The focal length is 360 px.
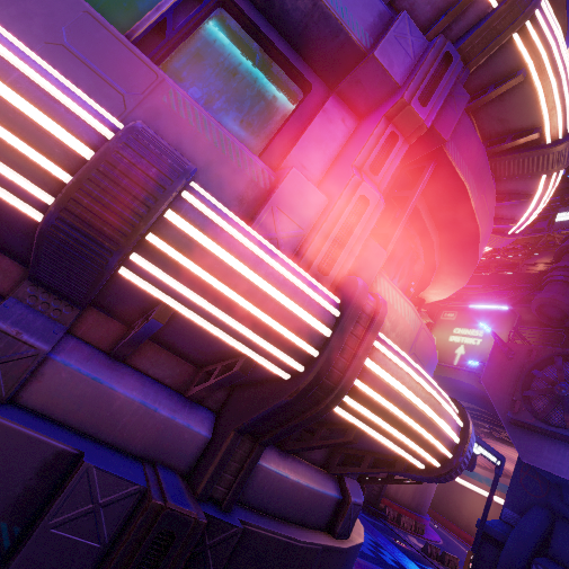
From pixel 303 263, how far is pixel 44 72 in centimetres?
187

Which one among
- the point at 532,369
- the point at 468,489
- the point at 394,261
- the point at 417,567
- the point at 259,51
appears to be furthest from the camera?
the point at 468,489

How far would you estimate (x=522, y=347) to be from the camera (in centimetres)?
2009

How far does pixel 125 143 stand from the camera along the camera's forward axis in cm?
191

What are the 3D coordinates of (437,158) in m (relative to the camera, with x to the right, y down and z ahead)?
(1.79, -1.47, 4.01)

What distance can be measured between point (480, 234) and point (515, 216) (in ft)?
7.33

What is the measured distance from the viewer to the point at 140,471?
2597 mm

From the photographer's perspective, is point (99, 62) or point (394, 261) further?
point (394, 261)

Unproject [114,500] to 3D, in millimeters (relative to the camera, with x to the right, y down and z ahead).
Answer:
(-1022, 1305, 2340)

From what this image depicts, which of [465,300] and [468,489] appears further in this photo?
[468,489]

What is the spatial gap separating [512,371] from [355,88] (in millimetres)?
21367

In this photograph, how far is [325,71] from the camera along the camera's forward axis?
3724mm

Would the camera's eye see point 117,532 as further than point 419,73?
No

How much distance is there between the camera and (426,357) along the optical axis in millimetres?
4206

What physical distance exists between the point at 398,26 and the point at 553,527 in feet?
82.7

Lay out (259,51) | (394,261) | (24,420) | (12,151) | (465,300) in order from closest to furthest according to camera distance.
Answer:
(12,151), (24,420), (259,51), (394,261), (465,300)

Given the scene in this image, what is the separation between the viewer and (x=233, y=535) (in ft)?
8.67

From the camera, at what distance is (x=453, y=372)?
94.6ft

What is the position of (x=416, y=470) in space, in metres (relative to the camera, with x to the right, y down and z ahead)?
(1.34, 1.87, 3.68)

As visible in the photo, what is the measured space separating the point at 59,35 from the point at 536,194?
21.5 ft

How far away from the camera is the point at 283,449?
11.1 ft

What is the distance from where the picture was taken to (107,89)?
2451 mm

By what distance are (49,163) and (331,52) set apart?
296 cm
